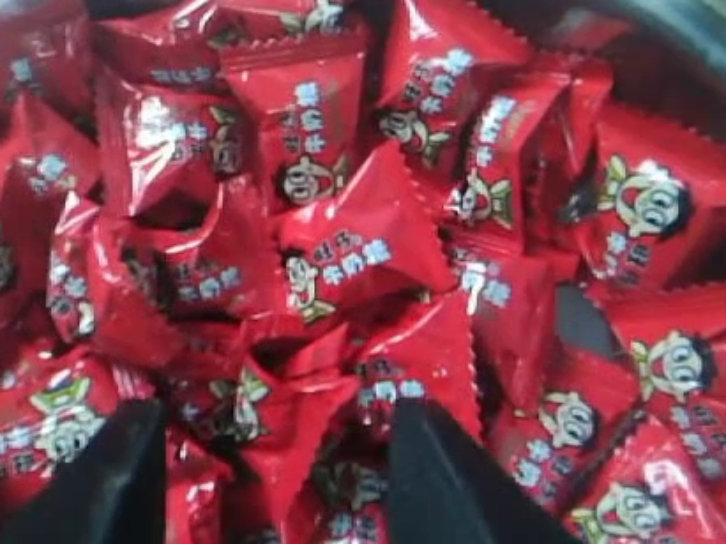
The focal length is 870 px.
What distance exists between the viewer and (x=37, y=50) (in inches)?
6.45

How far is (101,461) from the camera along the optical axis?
0.09 m

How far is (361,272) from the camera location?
16.7 cm

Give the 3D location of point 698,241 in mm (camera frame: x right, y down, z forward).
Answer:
(57, -6, 157)

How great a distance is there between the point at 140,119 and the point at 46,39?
0.02 metres

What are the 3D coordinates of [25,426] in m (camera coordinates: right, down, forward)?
(-0.060, 0.028, 0.152)

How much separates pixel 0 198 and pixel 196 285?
4.0 centimetres

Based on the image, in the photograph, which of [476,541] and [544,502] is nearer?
[476,541]

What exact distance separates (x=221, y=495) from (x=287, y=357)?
0.03m

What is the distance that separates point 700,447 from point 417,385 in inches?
1.88

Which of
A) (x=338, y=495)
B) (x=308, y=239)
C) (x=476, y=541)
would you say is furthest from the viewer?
(x=308, y=239)

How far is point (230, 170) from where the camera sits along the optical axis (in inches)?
7.17

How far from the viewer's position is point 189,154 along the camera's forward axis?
173 mm

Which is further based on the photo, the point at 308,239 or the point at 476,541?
the point at 308,239

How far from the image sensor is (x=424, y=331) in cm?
16.0

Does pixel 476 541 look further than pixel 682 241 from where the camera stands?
No

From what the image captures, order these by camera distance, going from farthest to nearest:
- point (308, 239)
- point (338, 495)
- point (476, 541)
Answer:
point (308, 239) → point (338, 495) → point (476, 541)

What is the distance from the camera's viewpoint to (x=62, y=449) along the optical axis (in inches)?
5.96

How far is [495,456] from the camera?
15.7cm

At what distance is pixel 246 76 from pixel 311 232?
0.03 m

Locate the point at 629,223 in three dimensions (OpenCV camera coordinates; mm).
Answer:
(47, -9, 161)

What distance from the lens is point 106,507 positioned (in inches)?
3.35
